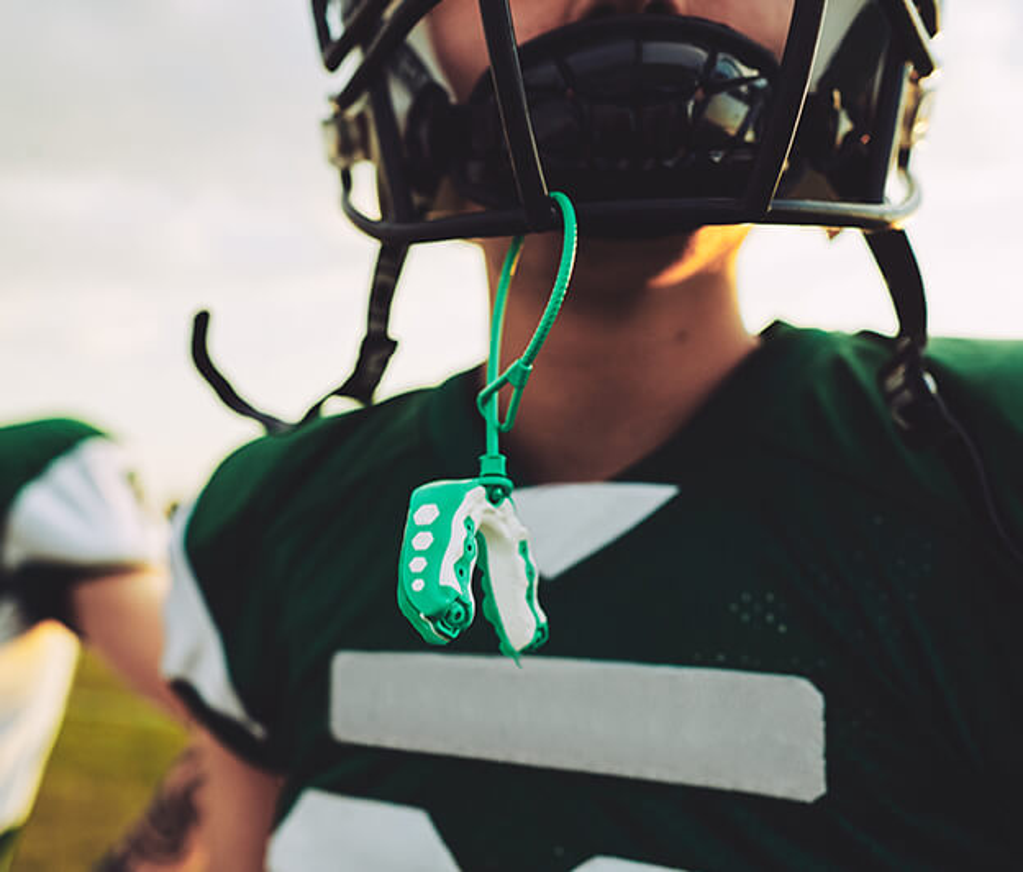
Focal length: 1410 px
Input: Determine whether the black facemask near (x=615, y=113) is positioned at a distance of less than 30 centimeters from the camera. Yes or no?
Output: No.
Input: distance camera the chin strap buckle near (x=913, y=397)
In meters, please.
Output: 0.611 meters.
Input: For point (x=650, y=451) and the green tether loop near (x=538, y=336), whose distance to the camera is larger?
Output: Point (x=650, y=451).
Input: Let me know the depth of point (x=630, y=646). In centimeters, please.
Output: 64.2 centimeters.
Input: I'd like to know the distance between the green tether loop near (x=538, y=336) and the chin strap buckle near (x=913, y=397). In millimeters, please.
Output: 197 millimeters.
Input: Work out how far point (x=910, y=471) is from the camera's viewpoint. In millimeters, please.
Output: 627 millimeters.
